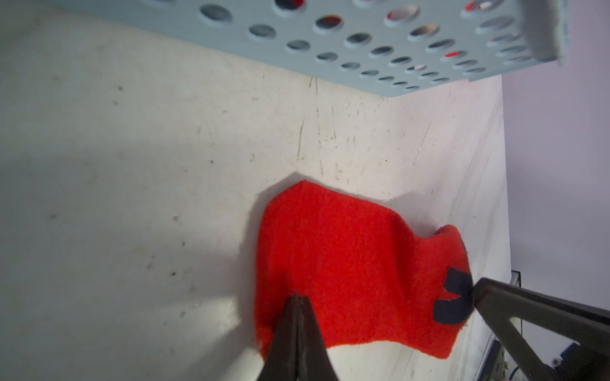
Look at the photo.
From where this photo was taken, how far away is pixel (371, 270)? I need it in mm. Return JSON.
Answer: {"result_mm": 135}
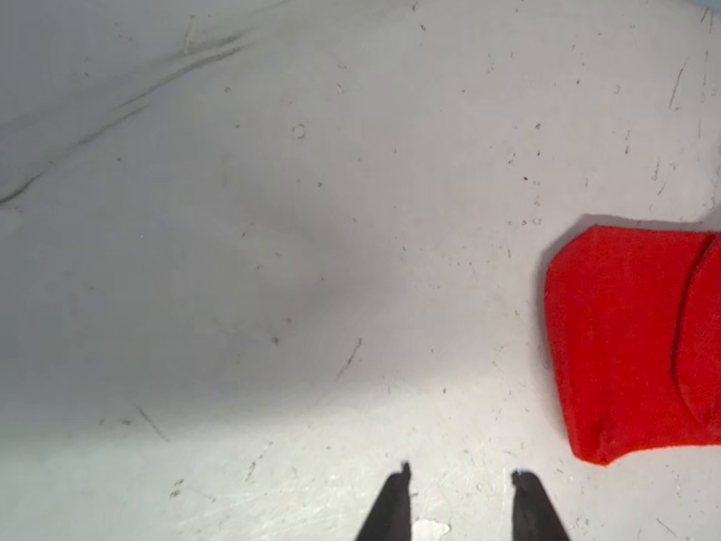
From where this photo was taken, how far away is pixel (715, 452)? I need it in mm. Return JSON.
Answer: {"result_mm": 167}
